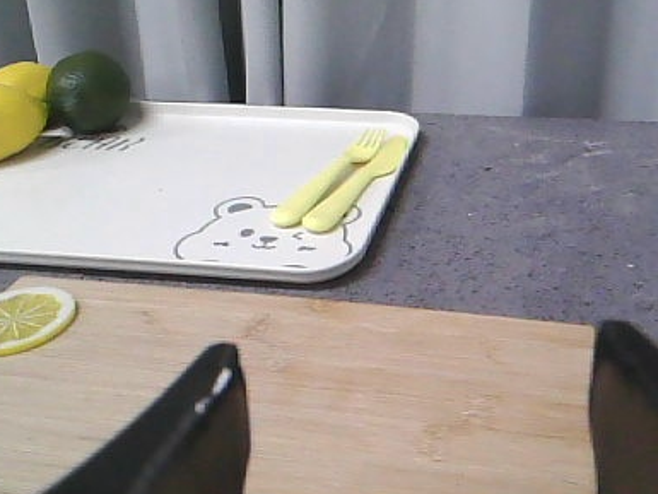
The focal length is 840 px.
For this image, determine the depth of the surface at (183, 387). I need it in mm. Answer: Depth: 102 millimetres.
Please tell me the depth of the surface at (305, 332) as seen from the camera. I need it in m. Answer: Roughly 0.440 metres.
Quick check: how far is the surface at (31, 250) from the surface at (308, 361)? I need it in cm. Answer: Best guess: 21.9 centimetres.
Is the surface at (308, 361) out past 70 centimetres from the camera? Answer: Nope.
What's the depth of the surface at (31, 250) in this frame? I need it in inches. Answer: Around 21.4 inches.
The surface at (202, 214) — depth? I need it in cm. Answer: Around 59.1 centimetres.
